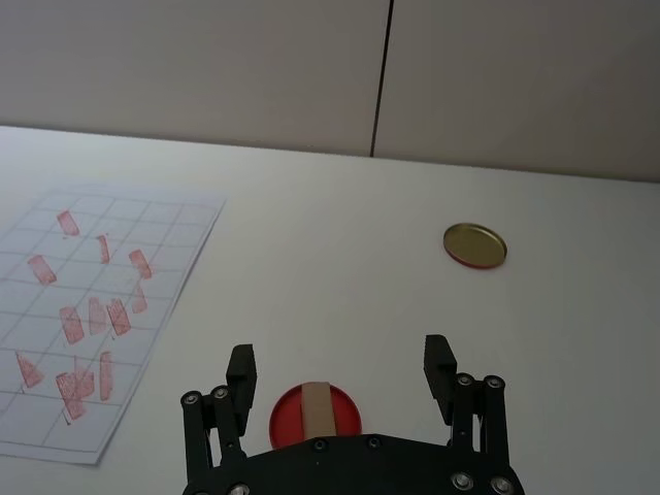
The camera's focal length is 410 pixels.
Q: To pick up the gold lid, how wide is it across (millimetres)? No need to be exact. Spell it out.
A: Sixty-two millimetres
